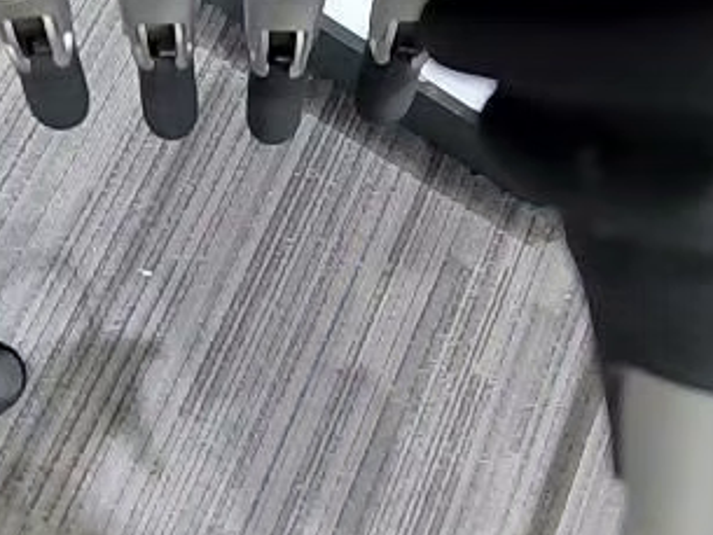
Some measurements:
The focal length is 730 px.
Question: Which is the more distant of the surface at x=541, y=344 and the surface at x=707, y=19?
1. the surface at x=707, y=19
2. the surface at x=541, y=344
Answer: 2

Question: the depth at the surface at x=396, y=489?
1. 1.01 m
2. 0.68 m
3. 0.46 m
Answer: 2

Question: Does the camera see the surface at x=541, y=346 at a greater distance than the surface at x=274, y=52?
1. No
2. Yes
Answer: 2

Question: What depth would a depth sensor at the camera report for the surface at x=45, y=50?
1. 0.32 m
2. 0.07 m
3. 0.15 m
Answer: 3

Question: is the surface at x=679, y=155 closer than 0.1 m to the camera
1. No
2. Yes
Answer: 2

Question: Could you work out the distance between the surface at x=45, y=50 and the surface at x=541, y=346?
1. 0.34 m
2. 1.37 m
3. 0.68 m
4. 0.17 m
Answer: 3

